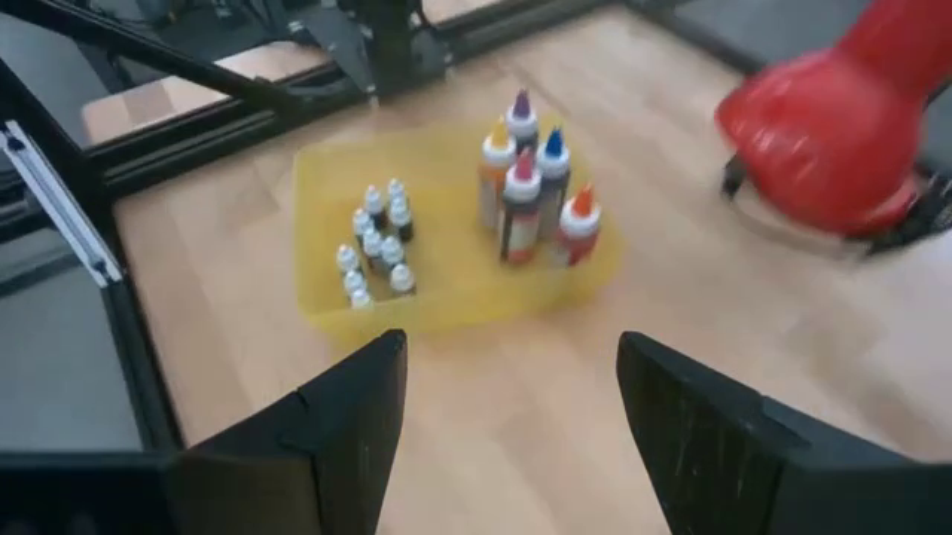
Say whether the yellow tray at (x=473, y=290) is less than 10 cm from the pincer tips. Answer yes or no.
no
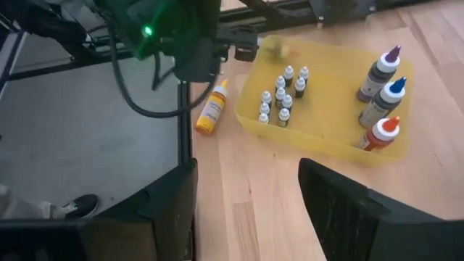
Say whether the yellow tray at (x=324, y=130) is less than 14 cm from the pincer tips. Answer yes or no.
no
